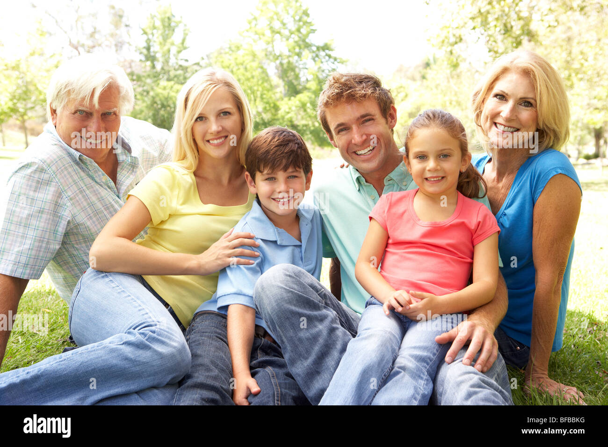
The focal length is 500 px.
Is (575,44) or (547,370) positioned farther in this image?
(575,44)

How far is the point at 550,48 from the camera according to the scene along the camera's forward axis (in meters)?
15.5

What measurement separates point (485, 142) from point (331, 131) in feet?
3.11

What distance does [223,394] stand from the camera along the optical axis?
2.35m

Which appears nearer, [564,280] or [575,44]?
[564,280]

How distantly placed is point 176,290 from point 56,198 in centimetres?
88

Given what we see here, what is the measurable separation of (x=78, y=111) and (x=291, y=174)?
140 centimetres

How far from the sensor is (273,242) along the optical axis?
9.68 feet

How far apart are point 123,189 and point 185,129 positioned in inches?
25.4

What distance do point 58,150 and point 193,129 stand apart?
81 cm

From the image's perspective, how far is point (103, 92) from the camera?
10.4 ft

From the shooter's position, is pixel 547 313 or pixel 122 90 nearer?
pixel 547 313

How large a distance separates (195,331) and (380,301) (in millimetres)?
1004

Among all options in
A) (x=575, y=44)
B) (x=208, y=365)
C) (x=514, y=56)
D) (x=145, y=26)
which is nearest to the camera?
(x=208, y=365)

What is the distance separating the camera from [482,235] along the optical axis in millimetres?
2607

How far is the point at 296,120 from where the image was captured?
34.5m

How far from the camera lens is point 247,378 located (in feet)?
7.98

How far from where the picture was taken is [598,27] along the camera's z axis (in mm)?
14234

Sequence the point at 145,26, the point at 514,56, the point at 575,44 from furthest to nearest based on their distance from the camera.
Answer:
the point at 145,26 > the point at 575,44 > the point at 514,56

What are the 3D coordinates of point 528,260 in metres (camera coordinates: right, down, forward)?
(1.31, 0.22, 2.94)

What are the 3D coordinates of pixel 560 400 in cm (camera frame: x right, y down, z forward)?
(132, 91, 260)

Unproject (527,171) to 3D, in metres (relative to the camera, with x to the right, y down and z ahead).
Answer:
(1.27, -0.29, 2.85)

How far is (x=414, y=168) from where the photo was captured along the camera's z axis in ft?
8.84
